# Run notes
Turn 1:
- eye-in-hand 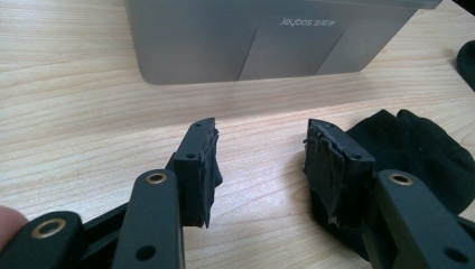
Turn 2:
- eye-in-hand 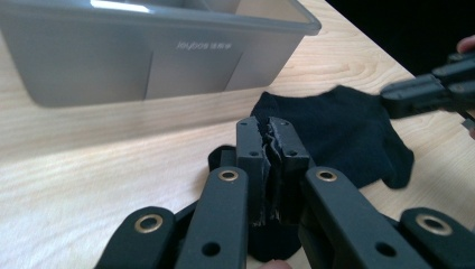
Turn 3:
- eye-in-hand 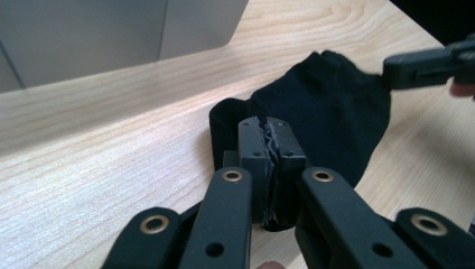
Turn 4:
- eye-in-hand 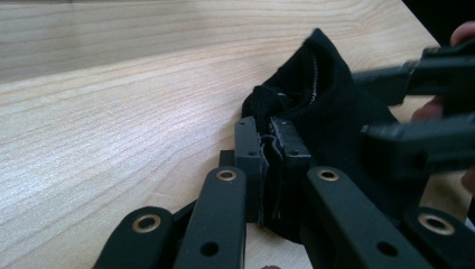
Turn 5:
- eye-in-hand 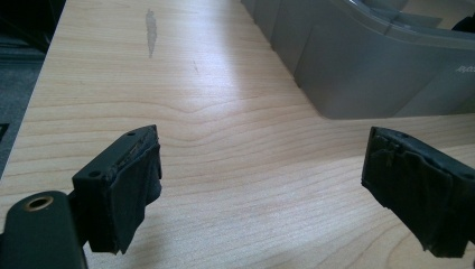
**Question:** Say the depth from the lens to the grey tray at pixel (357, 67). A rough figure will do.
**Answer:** The estimated depth of the grey tray at pixel (357, 67) from the camera is 16 cm.

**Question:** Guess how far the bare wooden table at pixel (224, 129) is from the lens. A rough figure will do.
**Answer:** The depth of the bare wooden table at pixel (224, 129) is 16 cm.

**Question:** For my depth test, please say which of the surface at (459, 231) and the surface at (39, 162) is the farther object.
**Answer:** Of the two, the surface at (459, 231) and the surface at (39, 162), the farther is the surface at (39, 162).

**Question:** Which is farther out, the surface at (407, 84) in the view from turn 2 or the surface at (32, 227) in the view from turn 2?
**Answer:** Between the surface at (407, 84) in the view from turn 2 and the surface at (32, 227) in the view from turn 2, the greater distance from the camera belongs to the surface at (407, 84) in the view from turn 2.

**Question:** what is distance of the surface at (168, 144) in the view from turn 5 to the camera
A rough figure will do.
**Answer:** The camera sees the surface at (168, 144) in the view from turn 5 at a depth of 14 cm.

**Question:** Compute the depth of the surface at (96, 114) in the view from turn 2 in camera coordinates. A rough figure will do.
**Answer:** Along the camera's viewing axis, the surface at (96, 114) in the view from turn 2 is 17 cm out.

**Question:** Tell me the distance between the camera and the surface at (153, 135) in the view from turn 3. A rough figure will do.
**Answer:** The camera is separated from the surface at (153, 135) in the view from turn 3 by 14 cm.

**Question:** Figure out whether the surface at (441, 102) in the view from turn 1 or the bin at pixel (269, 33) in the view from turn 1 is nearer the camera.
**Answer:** Weighing the bin at pixel (269, 33) in the view from turn 1 against the surface at (441, 102) in the view from turn 1 for camera distance, the nearer is the bin at pixel (269, 33) in the view from turn 1.

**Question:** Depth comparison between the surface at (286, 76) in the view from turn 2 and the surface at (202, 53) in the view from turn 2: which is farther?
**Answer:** In terms of distance to the camera, between the surface at (286, 76) in the view from turn 2 and the surface at (202, 53) in the view from turn 2 the larger belongs to the surface at (286, 76) in the view from turn 2.

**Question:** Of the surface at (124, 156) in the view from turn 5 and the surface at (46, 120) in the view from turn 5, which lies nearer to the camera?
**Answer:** Checking the surface at (124, 156) in the view from turn 5 against the surface at (46, 120) in the view from turn 5, the one with less depth is the surface at (124, 156) in the view from turn 5.

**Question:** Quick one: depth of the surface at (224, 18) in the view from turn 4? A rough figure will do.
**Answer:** From where the picture was taken, the surface at (224, 18) in the view from turn 4 is about 16 cm away.

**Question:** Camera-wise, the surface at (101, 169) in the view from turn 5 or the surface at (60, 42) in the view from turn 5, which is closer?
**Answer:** Between the surface at (101, 169) in the view from turn 5 and the surface at (60, 42) in the view from turn 5, the lens is nearest to the surface at (101, 169) in the view from turn 5.

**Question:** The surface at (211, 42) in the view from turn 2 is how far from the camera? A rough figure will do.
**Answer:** As far as I can tell, the surface at (211, 42) in the view from turn 2 is 17 cm from the camera.

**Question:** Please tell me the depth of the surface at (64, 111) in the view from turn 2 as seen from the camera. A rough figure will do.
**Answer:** In camera coordinates, the surface at (64, 111) in the view from turn 2 has a depth of 16 cm.

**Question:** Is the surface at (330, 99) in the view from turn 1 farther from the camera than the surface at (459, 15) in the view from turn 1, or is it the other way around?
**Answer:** Of the surface at (330, 99) in the view from turn 1 and the surface at (459, 15) in the view from turn 1, the one with the larger depth is the surface at (459, 15) in the view from turn 1.

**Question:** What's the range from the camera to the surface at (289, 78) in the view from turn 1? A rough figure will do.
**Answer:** The estimated depth of the surface at (289, 78) in the view from turn 1 from the camera is 21 cm.

